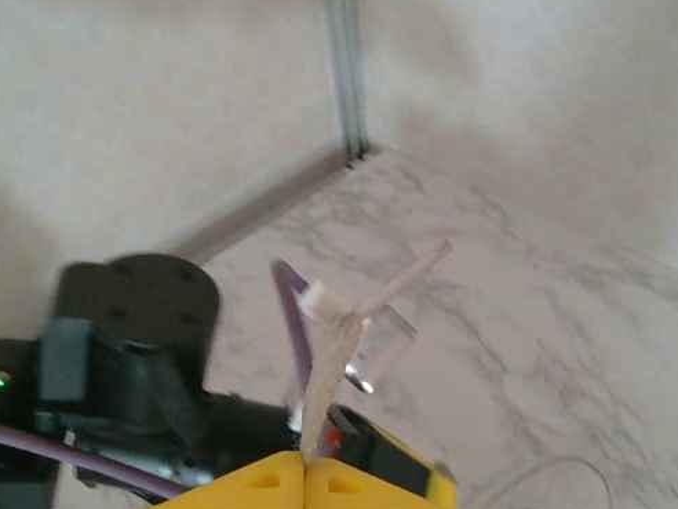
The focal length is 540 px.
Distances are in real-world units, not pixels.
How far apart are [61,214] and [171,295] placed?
0.50m

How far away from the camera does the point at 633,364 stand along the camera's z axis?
542mm

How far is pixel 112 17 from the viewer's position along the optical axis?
0.59m

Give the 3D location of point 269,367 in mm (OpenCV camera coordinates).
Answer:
(-77, 125, 590)

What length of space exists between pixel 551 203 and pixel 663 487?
0.36m

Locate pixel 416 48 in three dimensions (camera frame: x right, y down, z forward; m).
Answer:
(0.103, -0.275, 0.746)

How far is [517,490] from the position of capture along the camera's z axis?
411mm

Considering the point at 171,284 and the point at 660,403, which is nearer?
the point at 171,284

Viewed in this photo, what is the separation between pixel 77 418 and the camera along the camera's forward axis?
0.718 ft

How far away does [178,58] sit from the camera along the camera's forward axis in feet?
2.20

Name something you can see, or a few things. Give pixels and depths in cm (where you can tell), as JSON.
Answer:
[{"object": "thin lace", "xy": [327, 362]}, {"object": "marble table", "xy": [578, 300], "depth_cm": 61.4}]

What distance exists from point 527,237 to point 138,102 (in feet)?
1.68

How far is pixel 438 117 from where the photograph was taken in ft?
2.57

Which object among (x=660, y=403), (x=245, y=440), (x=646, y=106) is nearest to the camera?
(x=245, y=440)

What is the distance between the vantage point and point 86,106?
61.4 cm

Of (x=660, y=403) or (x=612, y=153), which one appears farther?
(x=612, y=153)

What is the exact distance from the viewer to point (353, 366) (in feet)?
0.88

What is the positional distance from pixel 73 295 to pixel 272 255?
0.53 meters
